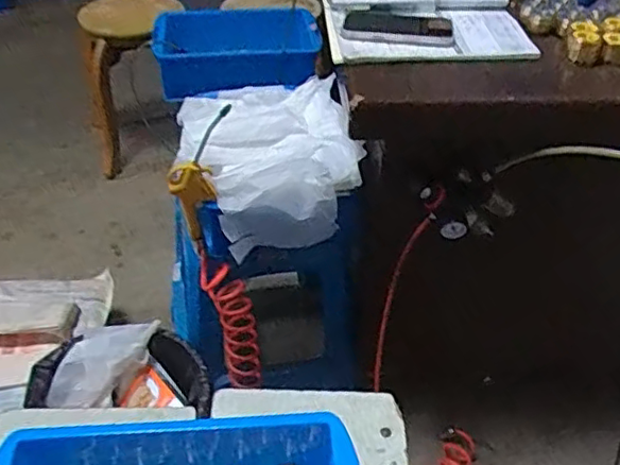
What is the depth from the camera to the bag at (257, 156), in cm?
91.2
